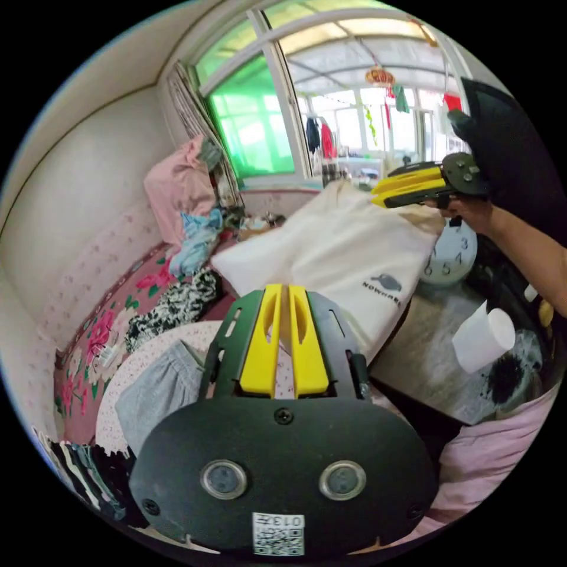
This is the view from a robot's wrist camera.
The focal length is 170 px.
**Compared with the surface at (325, 367), is the surface at (267, 417) closer to the camera? Yes or no?**
yes

**Compared with the surface at (336, 378), is the surface at (349, 426) closer to the camera? Yes or no?**
yes

**depth from camera for the surface at (375, 411)
(in inches)**
I'd estimate 1.7 inches.

**Please tell me the depth of the surface at (340, 388) as seen from the camera. (in inches)**
Looks like 2.4 inches.

